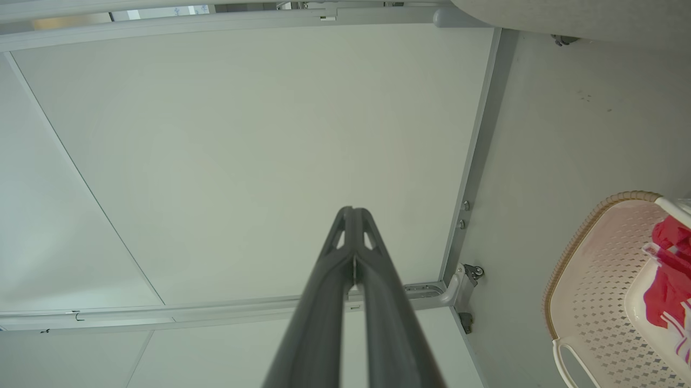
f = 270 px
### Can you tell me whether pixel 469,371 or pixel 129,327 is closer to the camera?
Pixel 469,371.

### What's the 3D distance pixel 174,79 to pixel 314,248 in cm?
Approximately 66.5 centimetres.

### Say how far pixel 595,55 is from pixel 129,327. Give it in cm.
Approximately 163.3 centimetres.

